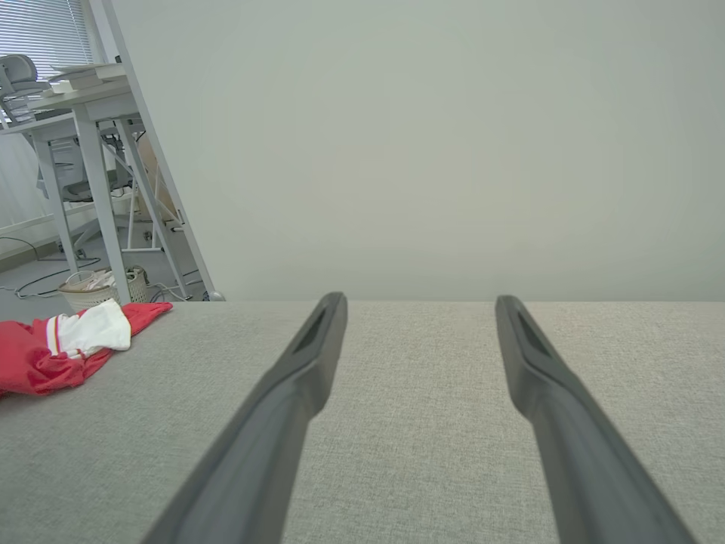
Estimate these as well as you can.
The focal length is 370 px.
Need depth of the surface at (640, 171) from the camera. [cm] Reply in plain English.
That's 48.3 centimeters.
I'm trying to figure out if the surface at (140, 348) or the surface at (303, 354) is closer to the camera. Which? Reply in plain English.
The surface at (303, 354) is the nearer one.
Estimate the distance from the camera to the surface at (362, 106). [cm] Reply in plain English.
Somewhere near 61.3 centimeters.
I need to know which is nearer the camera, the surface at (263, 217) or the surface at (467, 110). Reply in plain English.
The surface at (467, 110) sits closer.
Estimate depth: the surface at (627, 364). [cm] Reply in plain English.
I'd estimate 30.7 centimeters.
